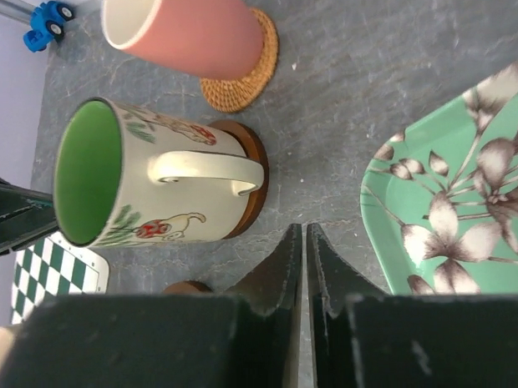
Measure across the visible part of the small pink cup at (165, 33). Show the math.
Actual span ≈ 11.8 cm
Endpoints: (104, 33), (261, 33)
Span in pixels = 261 − 104 = 157 px
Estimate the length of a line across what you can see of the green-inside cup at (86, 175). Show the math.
Actual span ≈ 9.9 cm
Endpoints: (75, 244), (100, 99)
Span in pixels = √((100 − 75)² + (244 − 99)²) = 147 px
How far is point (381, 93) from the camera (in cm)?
25.3
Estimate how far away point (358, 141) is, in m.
0.261
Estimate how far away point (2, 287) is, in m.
0.649
